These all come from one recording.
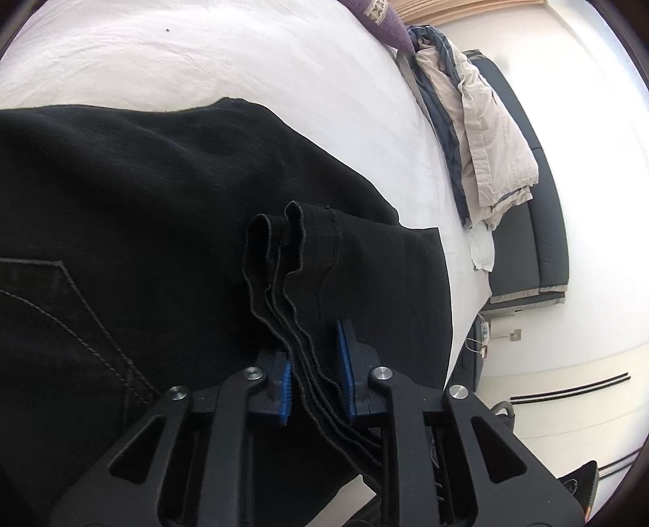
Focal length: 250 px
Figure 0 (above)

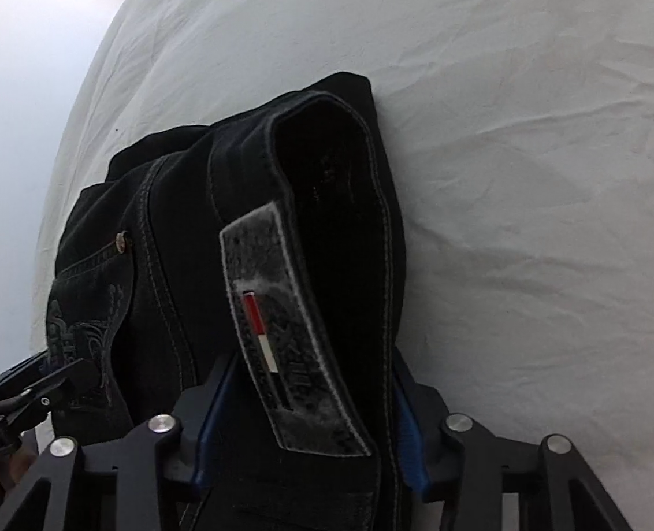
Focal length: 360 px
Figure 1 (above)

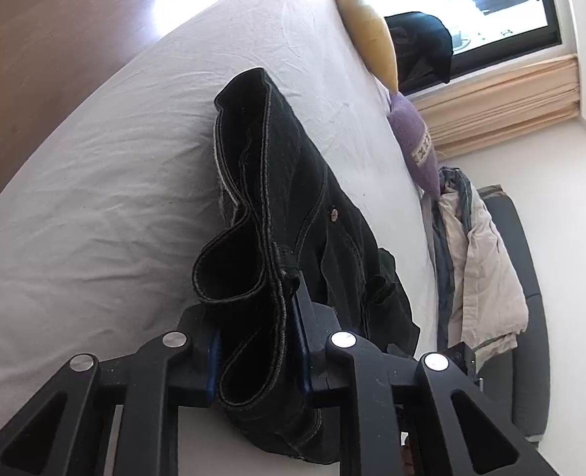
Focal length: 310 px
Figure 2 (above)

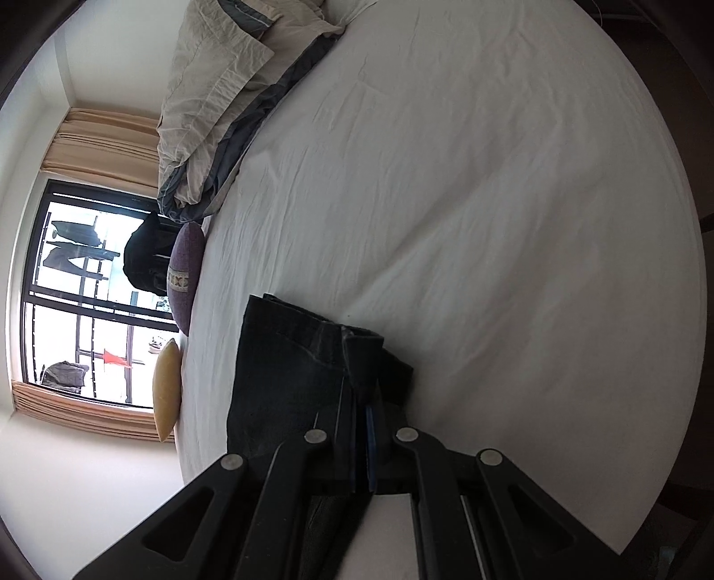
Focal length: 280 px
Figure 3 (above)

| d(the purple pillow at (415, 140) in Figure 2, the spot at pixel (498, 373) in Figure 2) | 151.1 cm. |
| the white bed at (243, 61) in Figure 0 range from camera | 12.4 cm. |
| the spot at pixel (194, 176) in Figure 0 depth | 9.6 cm. |
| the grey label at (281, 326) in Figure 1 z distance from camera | 10.5 cm. |
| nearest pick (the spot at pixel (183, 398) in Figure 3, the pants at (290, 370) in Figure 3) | The pants at (290, 370) in Figure 3. |
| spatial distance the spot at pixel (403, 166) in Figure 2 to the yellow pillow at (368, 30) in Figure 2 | 51.0 cm. |
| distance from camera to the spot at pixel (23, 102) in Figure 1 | 94.5 cm. |
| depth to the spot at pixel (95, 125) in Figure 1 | 36.3 cm. |
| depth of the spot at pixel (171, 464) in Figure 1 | 6.7 cm. |
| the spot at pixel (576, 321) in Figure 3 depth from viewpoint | 7.3 cm. |
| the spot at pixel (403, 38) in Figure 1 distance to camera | 15.2 cm. |
